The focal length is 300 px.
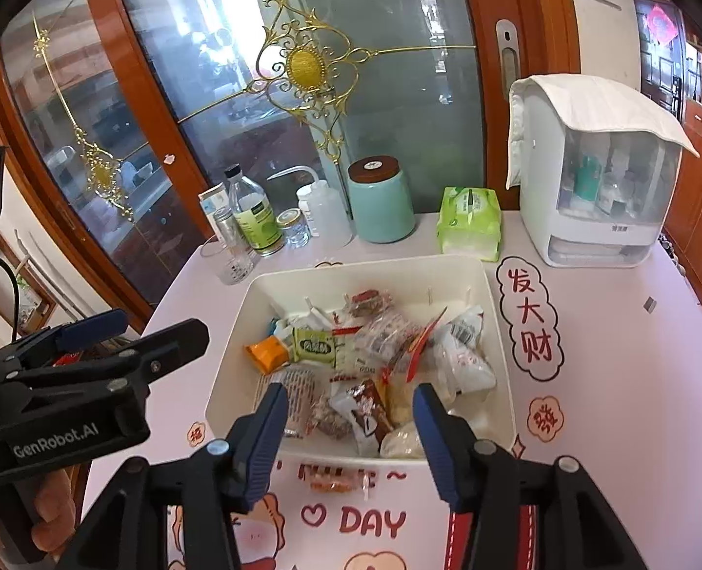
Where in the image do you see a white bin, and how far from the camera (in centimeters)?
[369, 269], 37.7 centimeters

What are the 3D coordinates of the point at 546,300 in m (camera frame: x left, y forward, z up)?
(-0.281, 0.364, -0.016)

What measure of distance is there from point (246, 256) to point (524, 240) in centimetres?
52.4

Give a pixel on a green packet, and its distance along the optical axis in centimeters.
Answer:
(315, 349), 36.3 centimeters

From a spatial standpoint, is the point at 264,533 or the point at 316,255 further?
the point at 316,255

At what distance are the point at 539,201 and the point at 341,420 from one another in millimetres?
399

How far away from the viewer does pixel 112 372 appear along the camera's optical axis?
0.078 meters

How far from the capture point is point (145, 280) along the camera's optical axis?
3.195ft

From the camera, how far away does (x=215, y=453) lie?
0.070 meters

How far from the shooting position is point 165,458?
1.068 ft

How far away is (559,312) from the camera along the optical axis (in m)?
0.344

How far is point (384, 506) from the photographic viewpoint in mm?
243

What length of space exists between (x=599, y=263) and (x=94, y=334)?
62.3cm

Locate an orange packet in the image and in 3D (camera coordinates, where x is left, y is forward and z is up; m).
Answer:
(266,354), at (0.105, 0.351, -0.085)

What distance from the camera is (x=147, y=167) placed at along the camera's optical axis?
608 mm

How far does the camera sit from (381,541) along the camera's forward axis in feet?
0.709

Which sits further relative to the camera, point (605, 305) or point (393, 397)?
point (605, 305)

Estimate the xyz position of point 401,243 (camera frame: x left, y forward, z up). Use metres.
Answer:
(-0.088, 0.517, 0.074)

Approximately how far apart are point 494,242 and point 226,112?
535 mm
